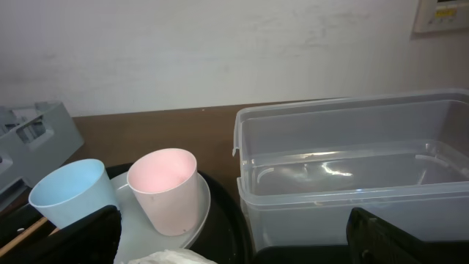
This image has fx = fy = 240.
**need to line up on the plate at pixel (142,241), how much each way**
left: 4.3 inches, then down: 6.7 inches

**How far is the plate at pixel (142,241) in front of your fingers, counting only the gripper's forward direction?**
5.3 inches

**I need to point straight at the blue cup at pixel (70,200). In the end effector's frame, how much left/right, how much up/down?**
left: 6.4 inches, then down: 3.5 inches

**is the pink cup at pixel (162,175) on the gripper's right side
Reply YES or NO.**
NO

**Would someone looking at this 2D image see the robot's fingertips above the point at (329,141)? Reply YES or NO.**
NO

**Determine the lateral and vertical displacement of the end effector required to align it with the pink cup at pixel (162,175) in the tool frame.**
left: 3.5 inches, then down: 4.0 inches

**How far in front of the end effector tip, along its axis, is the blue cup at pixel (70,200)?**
4.4 inches

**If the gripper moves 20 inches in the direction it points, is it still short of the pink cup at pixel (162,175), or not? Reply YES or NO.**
NO

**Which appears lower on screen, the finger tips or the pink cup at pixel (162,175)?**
the finger tips

